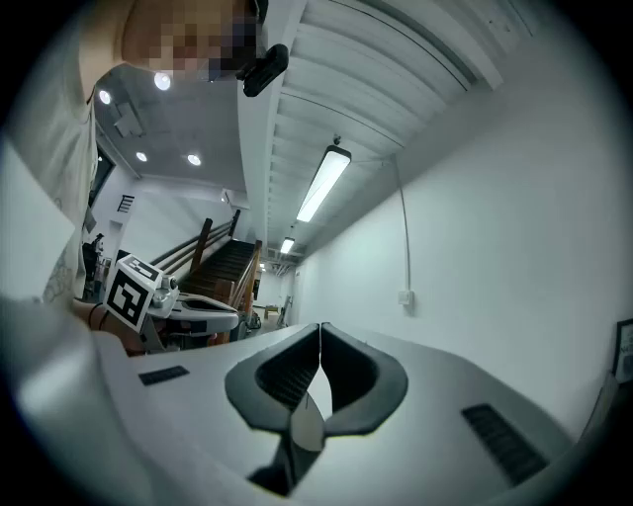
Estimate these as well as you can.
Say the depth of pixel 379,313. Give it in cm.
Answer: approximately 106.4 centimetres
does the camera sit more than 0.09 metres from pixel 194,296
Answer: yes
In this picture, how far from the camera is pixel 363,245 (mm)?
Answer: approximately 1503 millimetres
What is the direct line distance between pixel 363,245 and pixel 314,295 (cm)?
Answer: approximately 161.7 centimetres
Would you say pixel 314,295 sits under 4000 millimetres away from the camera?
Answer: yes
